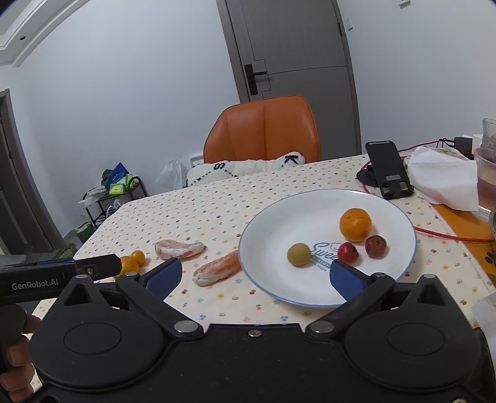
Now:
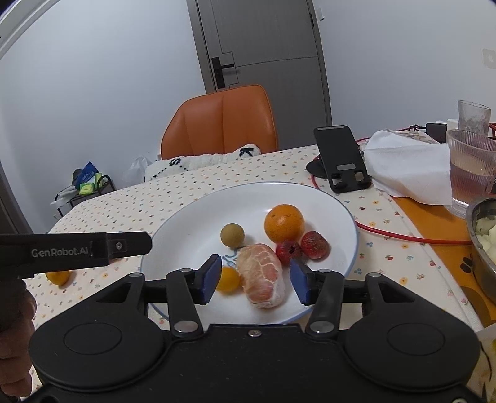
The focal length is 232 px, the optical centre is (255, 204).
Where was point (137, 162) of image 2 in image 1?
[170, 164]
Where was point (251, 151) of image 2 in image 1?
[296, 158]
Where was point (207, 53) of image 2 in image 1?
[240, 60]
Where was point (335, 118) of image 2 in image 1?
[364, 126]
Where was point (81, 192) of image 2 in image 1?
[111, 192]
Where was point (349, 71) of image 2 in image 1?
[378, 81]
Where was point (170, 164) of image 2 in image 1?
[215, 168]
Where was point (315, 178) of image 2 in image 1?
[366, 186]
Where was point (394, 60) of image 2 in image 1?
[422, 73]
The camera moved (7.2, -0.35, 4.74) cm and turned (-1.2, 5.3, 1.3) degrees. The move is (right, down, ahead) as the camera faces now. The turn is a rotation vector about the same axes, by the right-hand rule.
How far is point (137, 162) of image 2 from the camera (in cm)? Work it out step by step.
In image 1: (170, 164)
Lens distortion: too large to triangulate
Depth by eye ≈ 149.3 cm
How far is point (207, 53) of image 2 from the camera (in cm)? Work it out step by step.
In image 1: (240, 60)
Lens distortion: too large to triangulate
Depth by eye ≈ 136.2 cm
